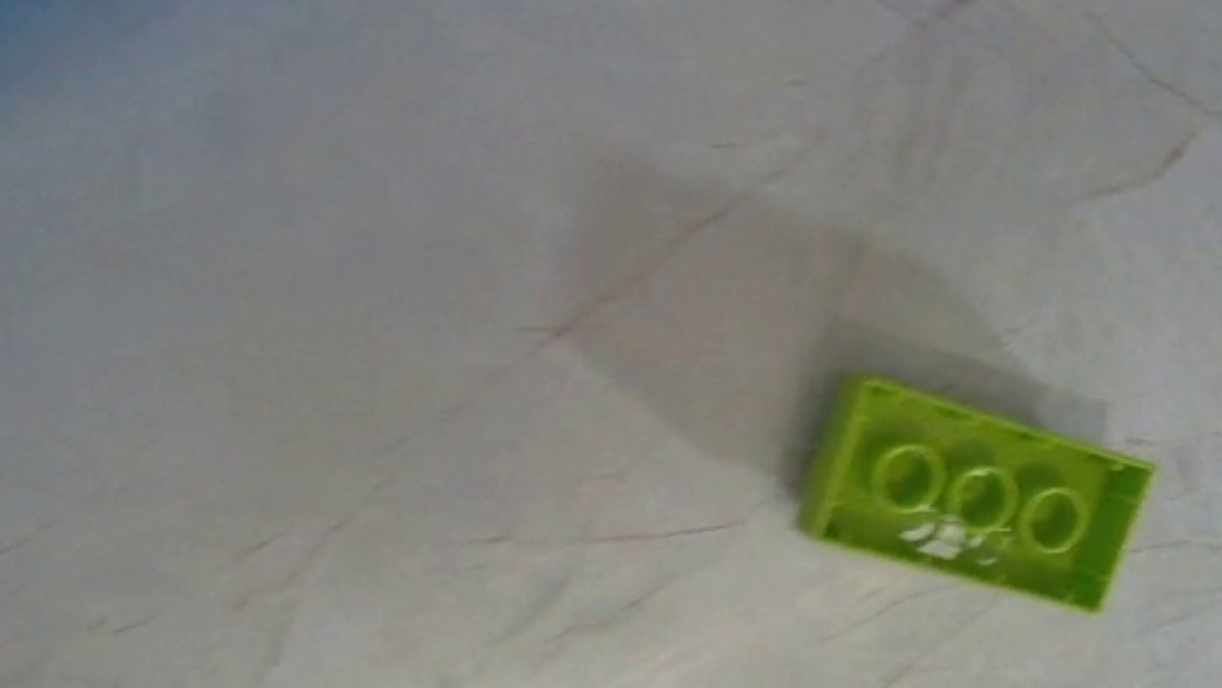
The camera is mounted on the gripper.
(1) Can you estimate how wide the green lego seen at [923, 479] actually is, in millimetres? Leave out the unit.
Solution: 30
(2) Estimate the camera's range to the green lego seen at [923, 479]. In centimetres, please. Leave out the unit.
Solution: 17.7
